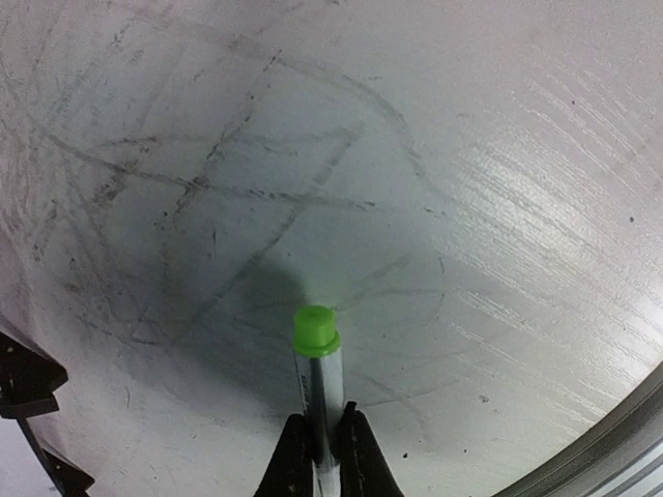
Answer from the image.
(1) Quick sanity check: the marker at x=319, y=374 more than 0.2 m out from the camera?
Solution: No.
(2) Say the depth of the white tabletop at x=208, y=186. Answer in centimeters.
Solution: 7.8 cm.
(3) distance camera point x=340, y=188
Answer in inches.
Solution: 2.9 in.
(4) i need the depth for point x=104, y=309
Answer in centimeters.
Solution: 10.5 cm.
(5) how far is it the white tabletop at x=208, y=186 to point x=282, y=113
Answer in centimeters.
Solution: 2.4 cm.
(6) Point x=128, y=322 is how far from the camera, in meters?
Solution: 0.104 m.
